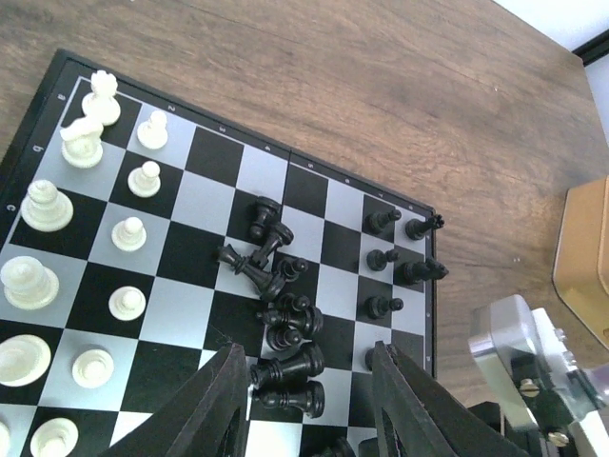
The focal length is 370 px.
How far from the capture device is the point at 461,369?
30.8 centimetres

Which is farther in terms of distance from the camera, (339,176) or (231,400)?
(339,176)

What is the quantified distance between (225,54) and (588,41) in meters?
0.748

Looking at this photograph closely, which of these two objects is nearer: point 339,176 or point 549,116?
point 339,176

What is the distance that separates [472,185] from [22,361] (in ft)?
1.269

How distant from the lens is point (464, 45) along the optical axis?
461mm

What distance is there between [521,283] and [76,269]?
39.5 centimetres

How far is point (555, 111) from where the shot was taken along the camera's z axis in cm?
54.8

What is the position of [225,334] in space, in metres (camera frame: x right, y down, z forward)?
(-0.044, 0.055, 0.201)

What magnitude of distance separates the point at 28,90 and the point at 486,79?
0.476 meters

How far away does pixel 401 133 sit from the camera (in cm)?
35.1

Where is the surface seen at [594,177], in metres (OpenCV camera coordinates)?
(0.430, -0.082, 0.555)

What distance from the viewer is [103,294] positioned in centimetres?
17.6

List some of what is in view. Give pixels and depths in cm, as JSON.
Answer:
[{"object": "small checkered board", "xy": [212, 203], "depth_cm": 21.8}]

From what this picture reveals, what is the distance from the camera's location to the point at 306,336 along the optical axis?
0.690 ft

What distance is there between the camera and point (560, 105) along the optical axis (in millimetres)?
565

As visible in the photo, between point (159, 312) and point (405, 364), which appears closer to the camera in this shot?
point (405, 364)

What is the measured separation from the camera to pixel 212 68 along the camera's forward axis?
0.863 feet
